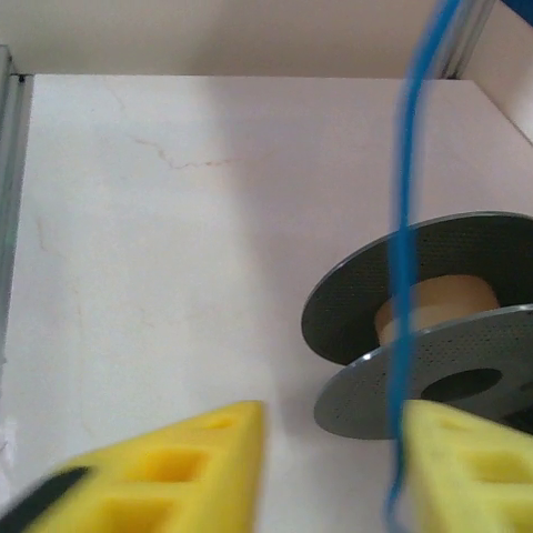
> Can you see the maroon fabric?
No.
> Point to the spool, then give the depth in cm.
(465, 322), 20.6 cm
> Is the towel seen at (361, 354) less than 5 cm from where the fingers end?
Not found.
